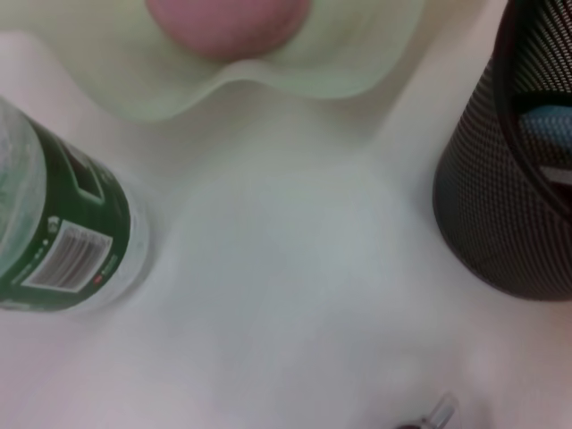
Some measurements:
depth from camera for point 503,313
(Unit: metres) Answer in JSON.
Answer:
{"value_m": 0.200}
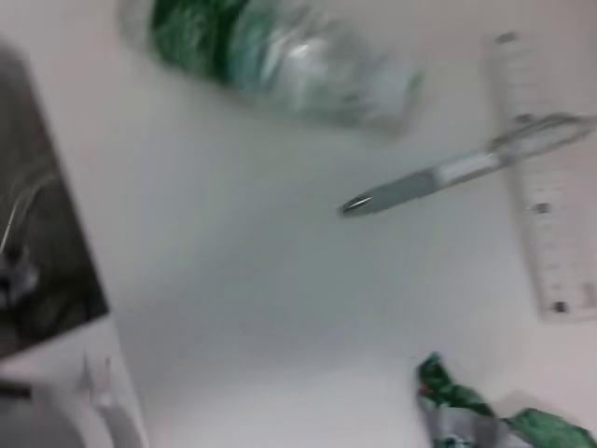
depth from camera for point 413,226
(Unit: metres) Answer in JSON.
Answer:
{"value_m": 0.311}
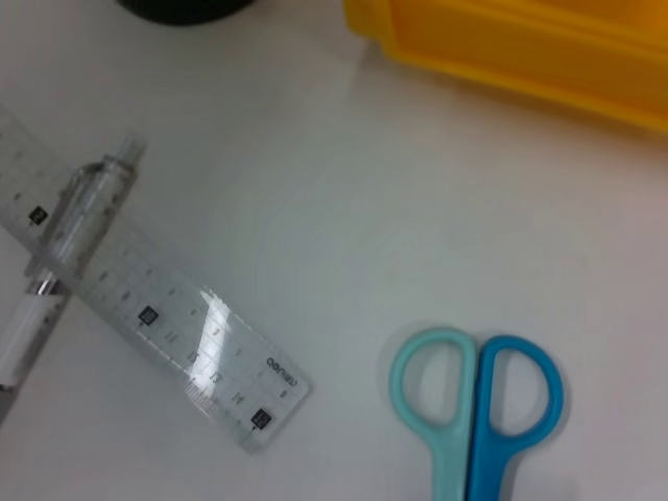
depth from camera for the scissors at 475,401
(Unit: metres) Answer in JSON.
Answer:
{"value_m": 0.202}
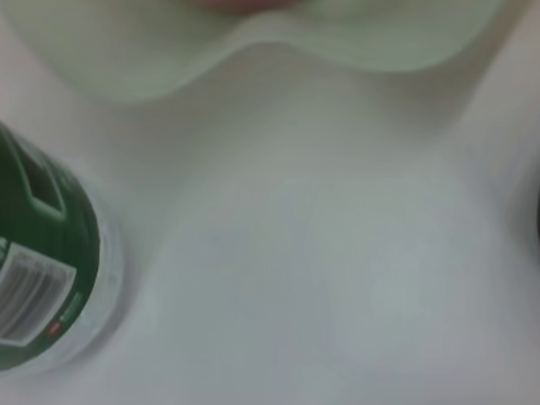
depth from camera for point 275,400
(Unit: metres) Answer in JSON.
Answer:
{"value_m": 0.211}
